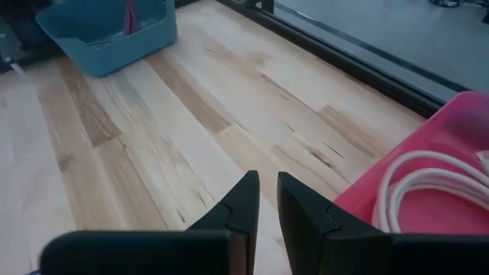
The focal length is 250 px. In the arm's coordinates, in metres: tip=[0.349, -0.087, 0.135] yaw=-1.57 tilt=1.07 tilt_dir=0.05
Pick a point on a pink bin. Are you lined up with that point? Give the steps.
Pink bin: at (435, 212)
Where the gripper would land if lowered vertically: (272, 266)
Gap right in the picture ≈ 0.155 m
Gap up in the picture ≈ 0.042 m
Picture right, in the arm's axes = (cos(yaw), sin(yaw)) = (cos(-1.57), sin(-1.57)) = (0.001, -1.000)
Picture up, in the arm's axes = (-sin(yaw), cos(yaw)) = (1.000, 0.001)
Move = gap right × picture right + gap up × picture up = 0.155 × (0.001, -1.000) + 0.042 × (1.000, 0.001) = (0.042, -0.155) m
Target = tip + move = (0.349, -0.087) + (0.042, -0.155) = (0.391, -0.242) m
Distance to move = √(0.042² + (-0.155)²) = 0.161 m
Lined up (within 0.02 m)? 0.161 ≥ 0.02, so no
